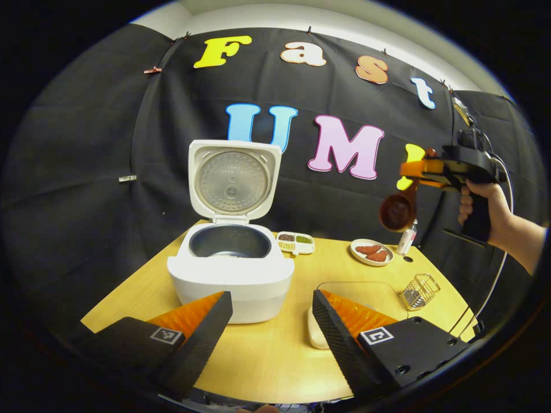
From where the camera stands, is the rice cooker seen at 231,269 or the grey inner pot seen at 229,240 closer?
rice cooker
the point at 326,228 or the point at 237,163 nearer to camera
point at 237,163
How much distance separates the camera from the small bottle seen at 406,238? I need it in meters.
0.668
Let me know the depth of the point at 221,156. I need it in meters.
0.439
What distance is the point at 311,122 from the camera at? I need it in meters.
0.751
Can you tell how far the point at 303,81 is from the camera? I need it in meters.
0.679
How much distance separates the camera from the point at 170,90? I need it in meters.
0.645
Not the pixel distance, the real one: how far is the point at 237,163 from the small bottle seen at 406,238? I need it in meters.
0.781
